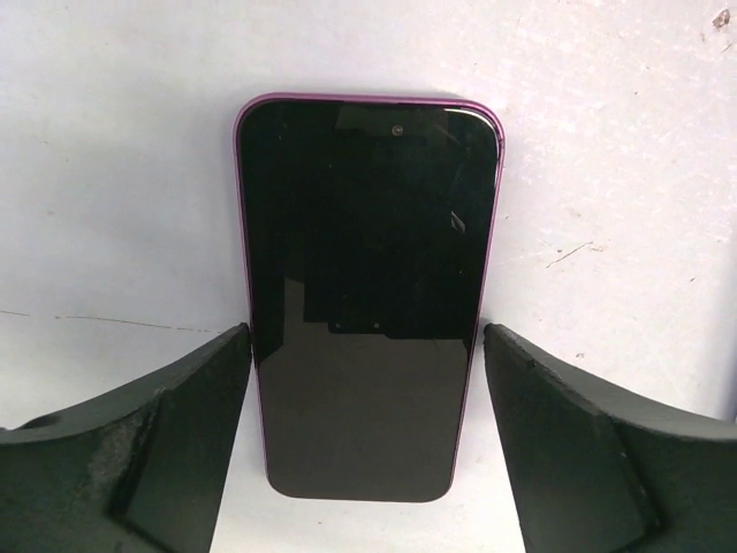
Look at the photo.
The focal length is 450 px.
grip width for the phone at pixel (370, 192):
7.1 centimetres
